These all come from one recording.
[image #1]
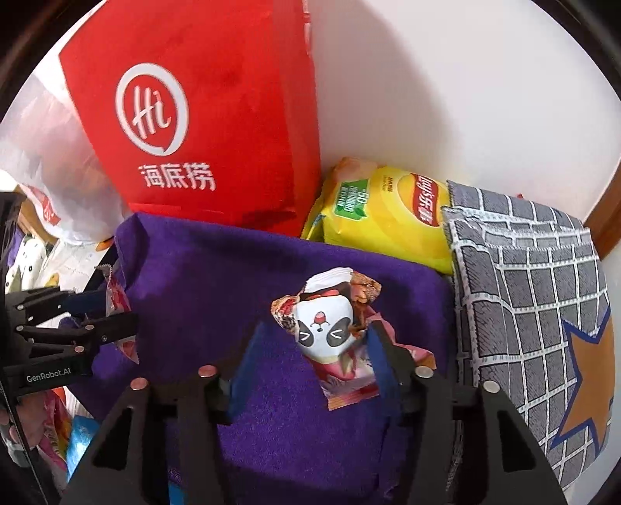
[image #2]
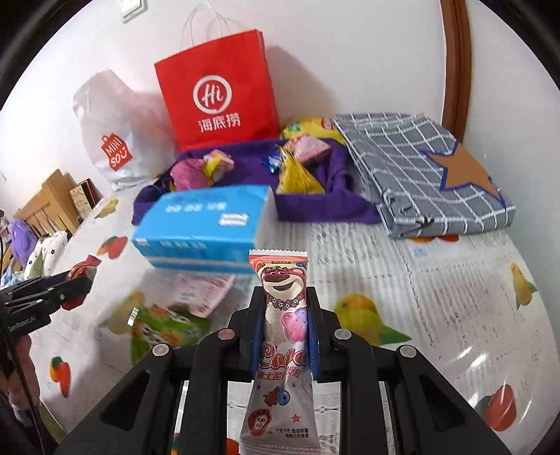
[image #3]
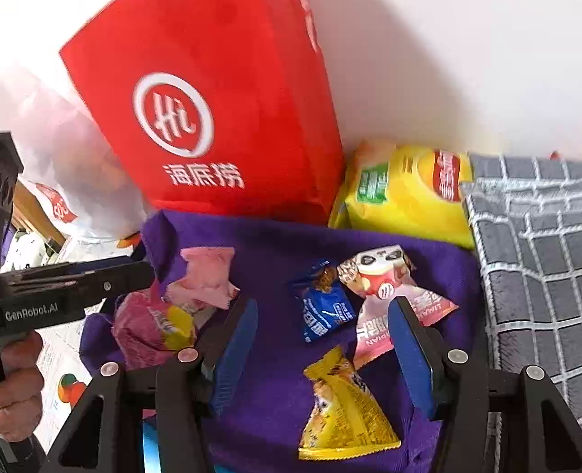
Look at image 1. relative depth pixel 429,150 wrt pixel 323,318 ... 0.117 m
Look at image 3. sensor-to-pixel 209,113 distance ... 0.185 m
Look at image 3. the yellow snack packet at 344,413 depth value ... 0.135 m
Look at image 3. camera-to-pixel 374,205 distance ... 0.238 m
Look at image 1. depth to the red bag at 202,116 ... 0.120 m
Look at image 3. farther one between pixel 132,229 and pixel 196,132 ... Pixel 132,229
